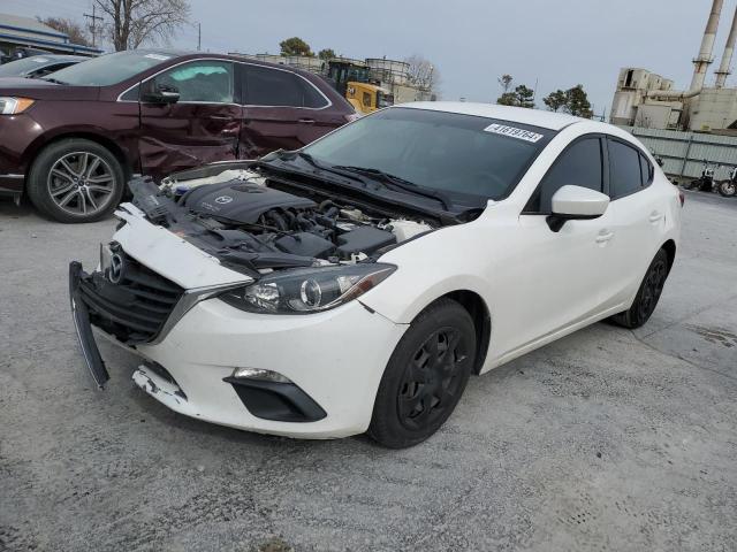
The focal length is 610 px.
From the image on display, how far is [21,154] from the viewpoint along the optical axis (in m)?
5.27

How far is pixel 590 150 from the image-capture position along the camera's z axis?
3.78m

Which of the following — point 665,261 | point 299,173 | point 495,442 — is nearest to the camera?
point 495,442

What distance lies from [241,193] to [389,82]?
36.8m

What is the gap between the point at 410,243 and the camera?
8.52 ft

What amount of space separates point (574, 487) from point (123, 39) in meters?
42.7

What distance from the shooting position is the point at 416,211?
9.87 feet

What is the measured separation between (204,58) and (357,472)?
5177 mm

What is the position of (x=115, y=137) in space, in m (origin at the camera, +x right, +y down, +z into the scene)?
(-2.39, -1.31, 5.74)

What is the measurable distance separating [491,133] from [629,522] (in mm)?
2181

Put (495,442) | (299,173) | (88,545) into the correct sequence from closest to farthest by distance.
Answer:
(88,545), (495,442), (299,173)

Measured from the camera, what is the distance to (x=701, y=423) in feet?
11.2

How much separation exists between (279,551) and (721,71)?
144ft

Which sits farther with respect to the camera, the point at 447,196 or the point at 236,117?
the point at 236,117

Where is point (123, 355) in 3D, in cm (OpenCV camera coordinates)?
(-131, 43, 326)

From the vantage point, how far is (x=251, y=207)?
2.86 m

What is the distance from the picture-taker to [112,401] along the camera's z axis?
287 centimetres

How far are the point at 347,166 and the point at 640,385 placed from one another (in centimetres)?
229

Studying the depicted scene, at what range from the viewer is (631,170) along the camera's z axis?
4.26 metres

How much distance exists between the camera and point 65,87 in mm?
5559

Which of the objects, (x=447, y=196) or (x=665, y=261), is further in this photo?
(x=665, y=261)

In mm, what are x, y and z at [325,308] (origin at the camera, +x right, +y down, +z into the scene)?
(-163, 124, 2285)

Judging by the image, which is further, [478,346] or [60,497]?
[478,346]
